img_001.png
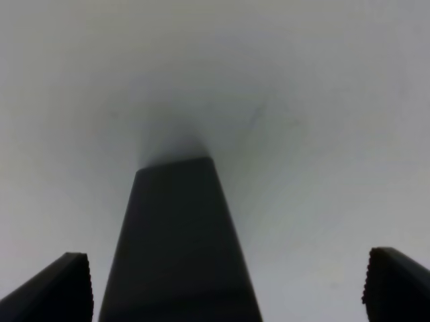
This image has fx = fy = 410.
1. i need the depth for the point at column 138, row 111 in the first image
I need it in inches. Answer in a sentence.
From the lens, the point at column 138, row 111 in the first image is about 6.0 inches away.
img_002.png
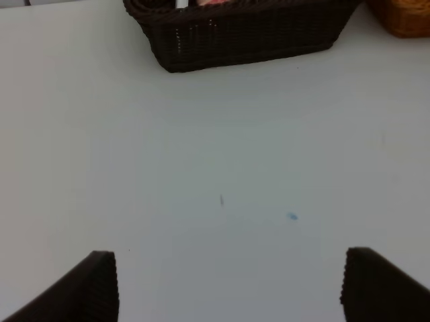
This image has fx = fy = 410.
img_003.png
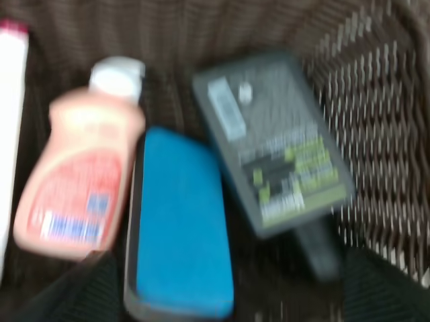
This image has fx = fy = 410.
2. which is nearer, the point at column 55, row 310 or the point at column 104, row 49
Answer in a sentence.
For the point at column 55, row 310 versus the point at column 104, row 49, closer to the camera is the point at column 55, row 310.
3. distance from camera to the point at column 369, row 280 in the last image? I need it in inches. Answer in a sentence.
The distance between the lens and the point at column 369, row 280 in the last image is 4.1 inches.
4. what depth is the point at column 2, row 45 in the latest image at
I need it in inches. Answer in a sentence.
The distance between the lens and the point at column 2, row 45 in the latest image is 8.9 inches.
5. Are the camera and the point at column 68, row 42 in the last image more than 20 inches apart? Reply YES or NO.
NO
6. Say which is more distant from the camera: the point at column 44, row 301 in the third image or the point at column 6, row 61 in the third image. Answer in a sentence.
Of the two, the point at column 44, row 301 in the third image and the point at column 6, row 61 in the third image, the farther is the point at column 6, row 61 in the third image.
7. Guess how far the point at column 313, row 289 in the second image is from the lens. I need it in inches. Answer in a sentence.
From where the picture was taken, the point at column 313, row 289 in the second image is about 14.5 inches away.
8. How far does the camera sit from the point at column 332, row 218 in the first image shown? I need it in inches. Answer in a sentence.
The camera is separated from the point at column 332, row 218 in the first image shown by 7.3 inches.
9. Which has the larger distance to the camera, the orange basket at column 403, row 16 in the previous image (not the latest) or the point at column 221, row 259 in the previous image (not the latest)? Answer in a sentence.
Seen from the camera, of the orange basket at column 403, row 16 in the previous image (not the latest) and the point at column 221, row 259 in the previous image (not the latest) the further one is the orange basket at column 403, row 16 in the previous image (not the latest).
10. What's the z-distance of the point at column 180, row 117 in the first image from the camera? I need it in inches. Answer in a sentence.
From where the picture was taken, the point at column 180, row 117 in the first image is about 6.1 inches away.
